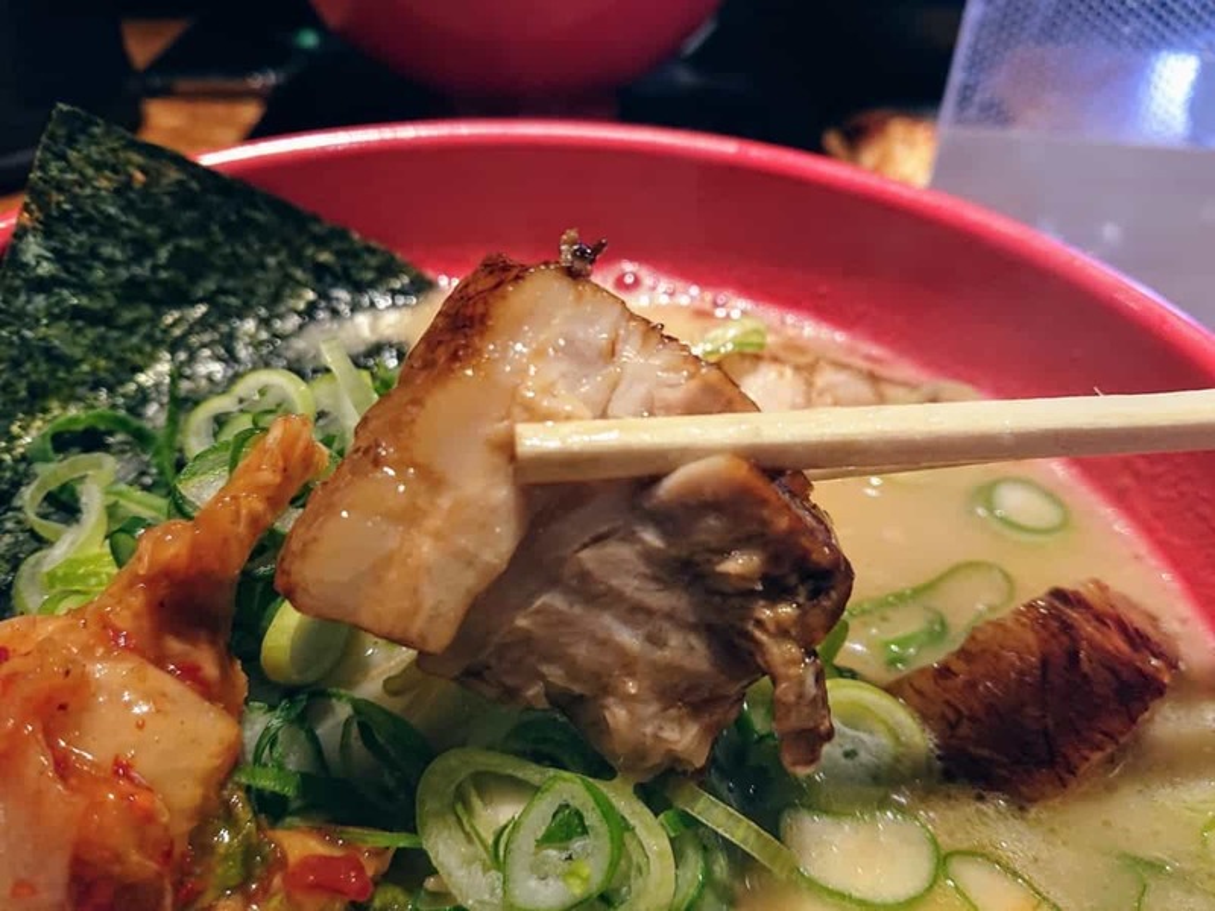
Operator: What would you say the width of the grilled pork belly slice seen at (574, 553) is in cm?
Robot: about 5.5cm
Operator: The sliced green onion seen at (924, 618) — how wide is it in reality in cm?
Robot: about 1.0cm
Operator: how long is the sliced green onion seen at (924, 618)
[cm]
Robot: about 2.5cm
